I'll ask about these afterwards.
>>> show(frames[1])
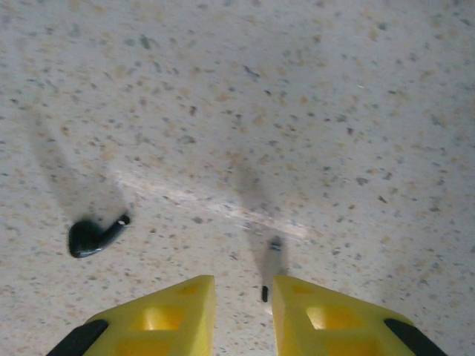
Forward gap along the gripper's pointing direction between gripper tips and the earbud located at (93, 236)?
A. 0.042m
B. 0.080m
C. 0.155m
A.

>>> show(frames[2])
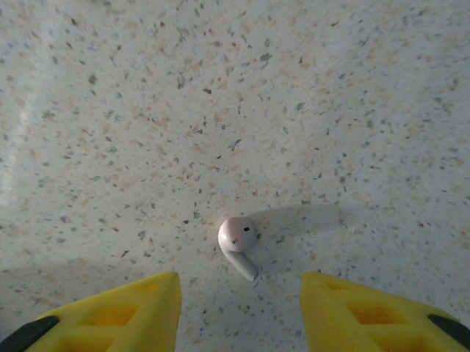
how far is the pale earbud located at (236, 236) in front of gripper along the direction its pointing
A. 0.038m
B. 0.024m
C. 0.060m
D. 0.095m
A.

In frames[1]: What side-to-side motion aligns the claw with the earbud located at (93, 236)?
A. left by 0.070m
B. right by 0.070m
A.

